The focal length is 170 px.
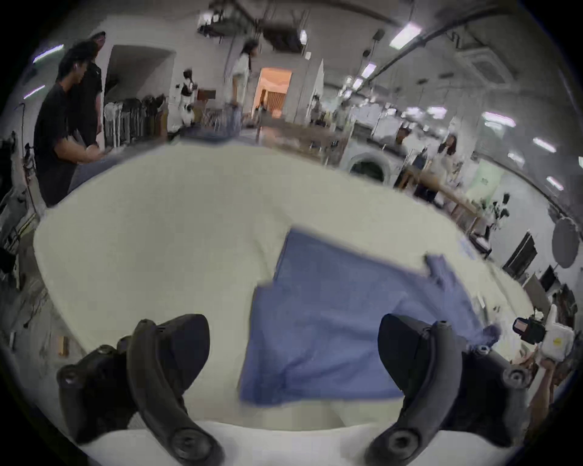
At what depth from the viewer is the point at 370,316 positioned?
0.909ft

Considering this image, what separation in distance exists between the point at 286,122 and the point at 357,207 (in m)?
1.168

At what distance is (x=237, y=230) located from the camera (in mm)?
356

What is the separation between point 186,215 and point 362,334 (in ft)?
1.412

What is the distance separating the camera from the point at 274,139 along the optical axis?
190.0 cm

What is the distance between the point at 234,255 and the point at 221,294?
0.273 ft

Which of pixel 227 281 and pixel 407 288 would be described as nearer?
pixel 227 281

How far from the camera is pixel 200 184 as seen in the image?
0.456m

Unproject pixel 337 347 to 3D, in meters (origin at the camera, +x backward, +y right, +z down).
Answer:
(-0.225, 0.071, 0.177)

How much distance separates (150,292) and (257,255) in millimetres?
204

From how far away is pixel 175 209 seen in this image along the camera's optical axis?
35.0 centimetres

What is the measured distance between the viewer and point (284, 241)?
370 millimetres

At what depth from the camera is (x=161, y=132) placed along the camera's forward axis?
3.081 metres

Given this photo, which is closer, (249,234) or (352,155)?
(249,234)

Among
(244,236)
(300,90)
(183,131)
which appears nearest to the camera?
(244,236)

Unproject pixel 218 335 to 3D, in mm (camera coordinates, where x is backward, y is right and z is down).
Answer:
(-199, -101, 143)

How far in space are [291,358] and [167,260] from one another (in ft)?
0.854

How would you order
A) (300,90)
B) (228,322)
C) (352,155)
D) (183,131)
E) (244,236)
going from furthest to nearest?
(300,90) → (183,131) → (352,155) → (244,236) → (228,322)

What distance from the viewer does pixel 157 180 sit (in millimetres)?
418

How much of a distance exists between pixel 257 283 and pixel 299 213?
0.249 m

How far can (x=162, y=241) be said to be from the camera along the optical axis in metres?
0.277

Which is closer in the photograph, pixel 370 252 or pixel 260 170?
pixel 370 252

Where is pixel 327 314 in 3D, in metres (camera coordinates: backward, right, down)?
(-0.265, 0.060, 0.136)
